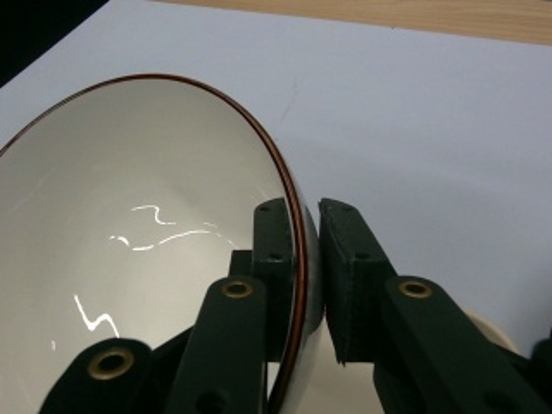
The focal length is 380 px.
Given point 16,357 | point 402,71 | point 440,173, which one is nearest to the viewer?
point 16,357

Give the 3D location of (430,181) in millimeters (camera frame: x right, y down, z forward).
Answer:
(97, -16, 237)

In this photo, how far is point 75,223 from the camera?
115mm

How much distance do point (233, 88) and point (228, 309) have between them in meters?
0.304

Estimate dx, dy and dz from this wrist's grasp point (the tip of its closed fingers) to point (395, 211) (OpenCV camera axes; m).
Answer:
(0.066, -0.004, 0.118)

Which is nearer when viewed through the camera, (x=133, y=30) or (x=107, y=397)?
(x=107, y=397)

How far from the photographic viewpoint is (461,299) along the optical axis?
0.633 feet

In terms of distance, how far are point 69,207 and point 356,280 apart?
90mm

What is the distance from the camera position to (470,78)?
28.1 cm

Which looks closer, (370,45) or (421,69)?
(421,69)

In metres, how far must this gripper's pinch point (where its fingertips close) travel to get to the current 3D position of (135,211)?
0.052

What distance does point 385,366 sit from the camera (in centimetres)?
6.9

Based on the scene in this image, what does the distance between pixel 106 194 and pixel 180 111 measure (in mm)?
40

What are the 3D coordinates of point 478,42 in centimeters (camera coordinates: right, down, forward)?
(16.3, -13.2, 30.1)

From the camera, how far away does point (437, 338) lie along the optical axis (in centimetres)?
5.6

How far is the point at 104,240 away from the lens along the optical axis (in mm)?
120

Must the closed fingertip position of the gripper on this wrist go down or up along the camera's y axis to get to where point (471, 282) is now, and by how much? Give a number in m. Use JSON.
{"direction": "down", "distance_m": 0.033}

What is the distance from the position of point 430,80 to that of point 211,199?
247 mm

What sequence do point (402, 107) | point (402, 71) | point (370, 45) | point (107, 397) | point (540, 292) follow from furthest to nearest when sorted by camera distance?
point (370, 45)
point (402, 71)
point (402, 107)
point (540, 292)
point (107, 397)

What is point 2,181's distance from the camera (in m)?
0.107

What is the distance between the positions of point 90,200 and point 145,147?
2.8 cm

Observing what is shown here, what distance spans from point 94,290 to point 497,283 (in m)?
0.189

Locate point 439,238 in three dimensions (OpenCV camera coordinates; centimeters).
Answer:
(9.3, 1.8, 21.5)

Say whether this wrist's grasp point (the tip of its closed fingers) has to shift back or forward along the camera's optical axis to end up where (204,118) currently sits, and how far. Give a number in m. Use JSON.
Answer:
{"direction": "back", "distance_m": 0.020}

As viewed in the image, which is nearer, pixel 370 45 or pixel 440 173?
pixel 440 173

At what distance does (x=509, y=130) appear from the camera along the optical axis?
0.809ft

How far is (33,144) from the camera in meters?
0.104
